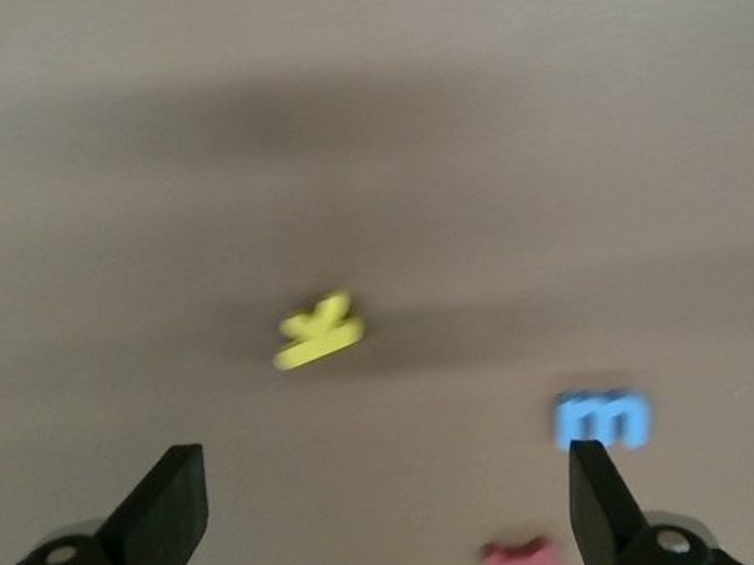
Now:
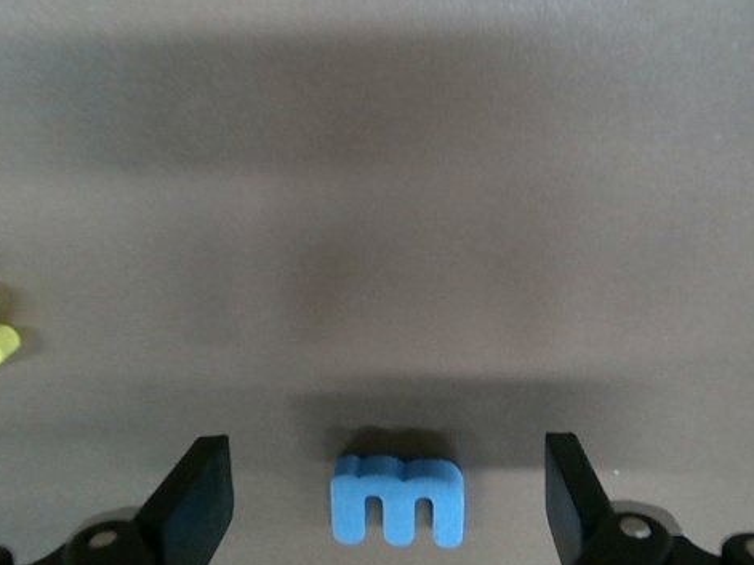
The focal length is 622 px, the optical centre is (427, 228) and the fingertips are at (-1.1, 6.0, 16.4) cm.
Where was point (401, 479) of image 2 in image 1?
[606, 402]
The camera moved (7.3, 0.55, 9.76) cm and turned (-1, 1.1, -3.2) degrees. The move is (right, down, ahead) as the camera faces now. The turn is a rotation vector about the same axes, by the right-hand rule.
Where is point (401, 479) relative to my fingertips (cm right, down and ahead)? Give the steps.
Same point in image 1: (606, 402)
Lens distortion: small
With the camera's turn undone = (606, 402) rotated by (1, -1.1, 3.2) degrees = (583, 399)
Disparity in x = 583 - 401 = 182 px
Pixels from centre = 583 - 427 = 156 px
Depth = (focal length * move right - pixels from centre * move ahead) / disparity = (622 * 7.3 - 156 * 9.76) / 182 = (4540.6 - 1522.56) / 182 = 3018.04 / 182 = 16.6 cm
Right of the camera = (x - centre x) * depth / focal length = (401 - 427) * 16.6 / 622 = -0.7 cm
Down from the camera = (y - centre y) * depth / focal length = (479 - 228) * 16.6 / 622 = 6.7 cm
Offset = (right, down, depth) - fingertips = (-0.7, 6.7, 16.6) - (-1.1, 6.0, 16.4) = (0.4, 0.7, 0.2) cm
Between the fingers? yes
